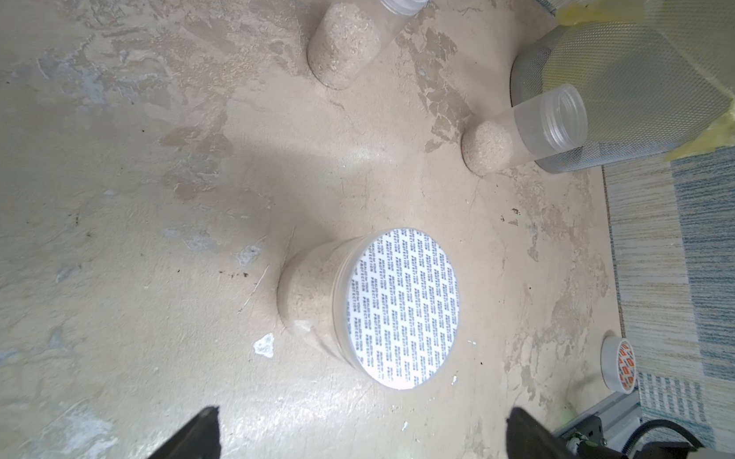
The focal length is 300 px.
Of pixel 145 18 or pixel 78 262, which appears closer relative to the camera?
pixel 78 262

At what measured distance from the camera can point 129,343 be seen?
191 mm

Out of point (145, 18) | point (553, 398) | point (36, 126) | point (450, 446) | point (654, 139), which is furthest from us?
point (553, 398)

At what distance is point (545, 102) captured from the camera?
318mm

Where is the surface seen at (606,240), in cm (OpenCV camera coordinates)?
(49.2, 2.1, 61.0)

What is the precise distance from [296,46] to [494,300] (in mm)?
354

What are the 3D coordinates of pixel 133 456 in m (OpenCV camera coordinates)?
(-0.148, 0.135, 0.188)

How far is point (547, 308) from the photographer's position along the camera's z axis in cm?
46.1

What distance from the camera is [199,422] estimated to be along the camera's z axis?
3.32 inches

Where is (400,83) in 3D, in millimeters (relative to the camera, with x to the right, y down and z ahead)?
(36, -149, 324)

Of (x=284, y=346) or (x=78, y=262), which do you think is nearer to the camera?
(x=78, y=262)

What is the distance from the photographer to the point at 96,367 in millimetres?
181

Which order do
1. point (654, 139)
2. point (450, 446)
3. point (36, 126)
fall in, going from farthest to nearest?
point (654, 139), point (450, 446), point (36, 126)

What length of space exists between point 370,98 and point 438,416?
0.326 m

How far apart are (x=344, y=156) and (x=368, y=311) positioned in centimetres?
16.8

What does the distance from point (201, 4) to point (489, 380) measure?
0.463 meters

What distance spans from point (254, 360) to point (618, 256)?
0.738m

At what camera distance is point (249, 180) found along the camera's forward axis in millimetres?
235

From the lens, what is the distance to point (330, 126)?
0.904 feet

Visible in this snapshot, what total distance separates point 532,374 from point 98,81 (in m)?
0.552

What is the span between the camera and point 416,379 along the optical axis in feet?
0.533

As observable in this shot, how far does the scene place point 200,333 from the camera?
0.211 m

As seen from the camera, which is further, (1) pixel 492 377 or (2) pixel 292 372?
(1) pixel 492 377
